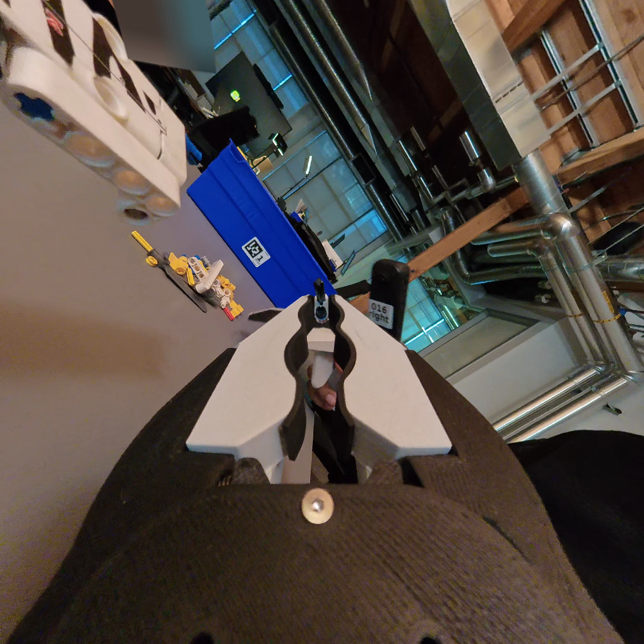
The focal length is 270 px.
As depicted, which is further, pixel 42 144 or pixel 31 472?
pixel 42 144

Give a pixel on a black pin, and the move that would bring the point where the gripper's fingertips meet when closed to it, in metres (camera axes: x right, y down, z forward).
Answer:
(319, 306), offset (-0.001, 0.007, -0.022)

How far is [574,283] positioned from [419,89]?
320.5 centimetres

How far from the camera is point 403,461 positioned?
6.2cm

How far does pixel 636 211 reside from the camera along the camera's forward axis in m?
2.450

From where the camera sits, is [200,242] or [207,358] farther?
[200,242]

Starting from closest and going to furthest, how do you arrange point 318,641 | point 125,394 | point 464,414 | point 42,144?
point 318,641 < point 464,414 < point 125,394 < point 42,144

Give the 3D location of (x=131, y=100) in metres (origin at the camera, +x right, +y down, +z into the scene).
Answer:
(-0.042, -0.049, 0.060)

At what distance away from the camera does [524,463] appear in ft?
1.017

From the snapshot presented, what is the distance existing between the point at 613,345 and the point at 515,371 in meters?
0.777

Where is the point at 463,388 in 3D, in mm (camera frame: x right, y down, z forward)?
(1524, 723, 2920)

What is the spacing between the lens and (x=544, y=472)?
0.285 meters

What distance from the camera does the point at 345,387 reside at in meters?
0.080

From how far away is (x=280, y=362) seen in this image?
0.290ft

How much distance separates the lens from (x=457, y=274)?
423.0 cm

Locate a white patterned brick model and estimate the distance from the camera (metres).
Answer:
[87,115], 0.048 metres

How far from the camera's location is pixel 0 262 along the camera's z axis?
11.3 cm

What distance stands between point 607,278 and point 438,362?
1.848 meters

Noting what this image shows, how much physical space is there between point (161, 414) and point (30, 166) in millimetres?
197

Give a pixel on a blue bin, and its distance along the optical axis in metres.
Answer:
[251,244], 0.440 metres
